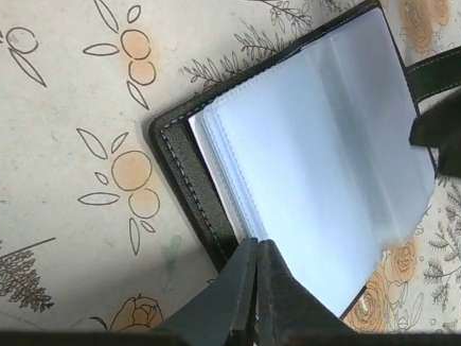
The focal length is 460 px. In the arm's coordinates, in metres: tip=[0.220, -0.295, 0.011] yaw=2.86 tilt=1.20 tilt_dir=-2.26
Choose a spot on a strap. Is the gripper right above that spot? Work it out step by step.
Strap: at (439, 73)
Where the gripper would land: (242, 248)
Error right in the picture ≈ 0.117 m
Error up in the picture ≈ 0.092 m
Picture right, in the arm's axes = (cos(yaw), sin(yaw)) = (cos(2.86), sin(2.86)) = (-0.961, 0.278)
Picture up, in the arm's axes = (-sin(yaw), cos(yaw)) = (-0.278, -0.961)
Move = error right × picture right + error up × picture up = 0.117 × (-0.961, 0.278) + 0.092 × (-0.278, -0.961) = (-0.138, -0.056) m
New position = tip + move = (0.220, -0.295) + (-0.138, -0.056) = (0.082, -0.351) m
Distance to move = √((-0.138)² + (-0.056)²) = 0.149 m
Lined up (within 0.02 m)? 0.149 ≥ 0.02, so no
